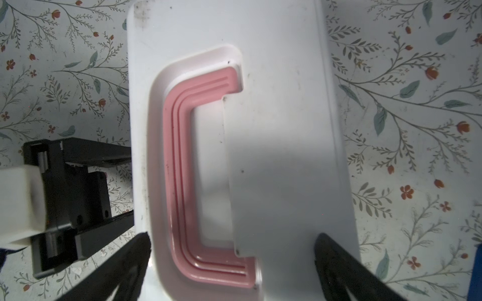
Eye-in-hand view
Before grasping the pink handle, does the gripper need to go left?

yes

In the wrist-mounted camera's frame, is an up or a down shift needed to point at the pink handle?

Down, in its own frame.

